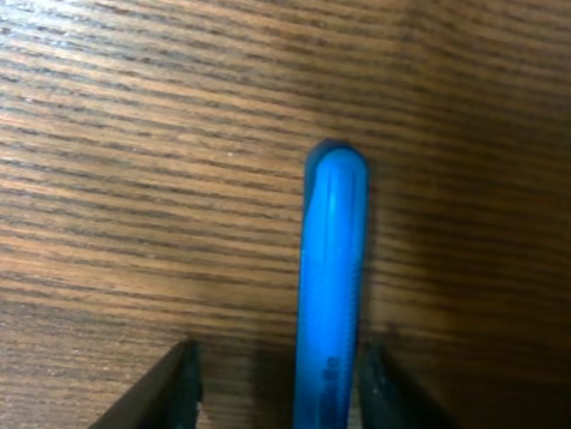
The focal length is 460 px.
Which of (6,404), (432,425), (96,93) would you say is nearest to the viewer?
(432,425)

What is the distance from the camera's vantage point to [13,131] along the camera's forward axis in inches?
3.32

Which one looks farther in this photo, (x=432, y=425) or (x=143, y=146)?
(x=143, y=146)

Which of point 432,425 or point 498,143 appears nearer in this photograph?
point 432,425

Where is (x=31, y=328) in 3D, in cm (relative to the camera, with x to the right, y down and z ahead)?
(-5.5, 2.4, 9.9)

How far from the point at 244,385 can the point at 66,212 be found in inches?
2.18

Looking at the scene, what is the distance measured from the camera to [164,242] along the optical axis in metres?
0.094

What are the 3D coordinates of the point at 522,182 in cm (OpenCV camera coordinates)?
(4.9, -0.7, 9.4)

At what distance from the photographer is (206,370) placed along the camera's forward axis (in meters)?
0.105

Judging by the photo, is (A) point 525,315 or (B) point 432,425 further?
(A) point 525,315

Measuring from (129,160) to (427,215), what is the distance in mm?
61

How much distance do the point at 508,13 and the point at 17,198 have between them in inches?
3.91

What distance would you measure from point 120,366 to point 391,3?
9.4 centimetres

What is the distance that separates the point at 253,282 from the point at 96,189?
0.037 metres

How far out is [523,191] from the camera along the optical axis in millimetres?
95

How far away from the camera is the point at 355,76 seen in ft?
0.278

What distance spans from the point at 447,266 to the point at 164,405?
64 mm

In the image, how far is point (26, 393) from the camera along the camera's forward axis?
105 millimetres

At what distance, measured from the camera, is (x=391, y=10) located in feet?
0.267

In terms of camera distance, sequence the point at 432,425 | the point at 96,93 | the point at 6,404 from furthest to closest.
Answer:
the point at 6,404, the point at 96,93, the point at 432,425

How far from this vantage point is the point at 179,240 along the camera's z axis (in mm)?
95

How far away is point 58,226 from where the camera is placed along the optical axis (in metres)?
0.091

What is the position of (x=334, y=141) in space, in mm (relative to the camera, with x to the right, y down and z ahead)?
(9, -14, 87)
